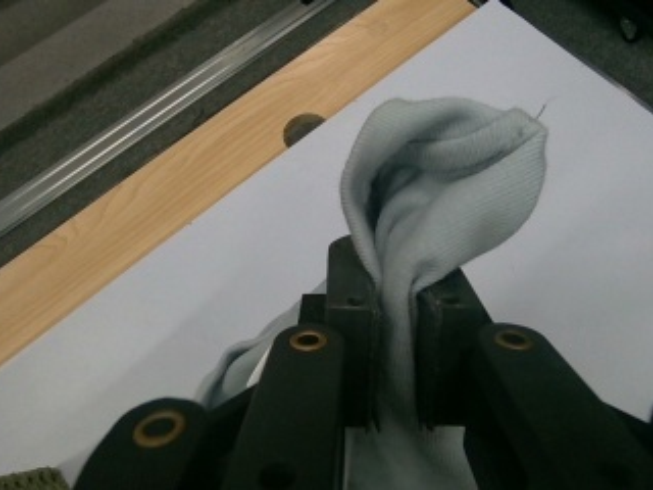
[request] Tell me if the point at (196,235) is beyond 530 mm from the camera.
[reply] no
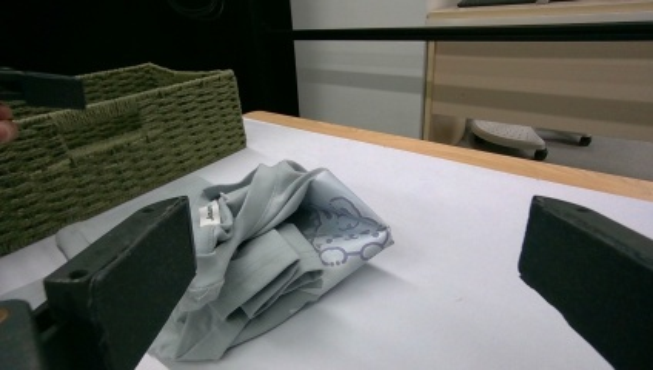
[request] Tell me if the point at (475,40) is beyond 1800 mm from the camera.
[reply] no
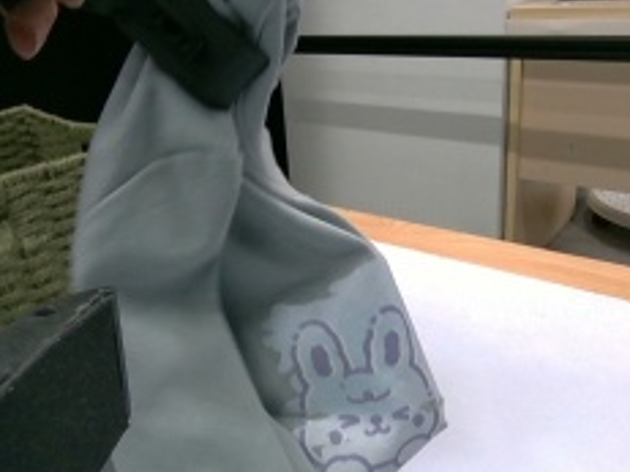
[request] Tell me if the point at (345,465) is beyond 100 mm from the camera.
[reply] yes
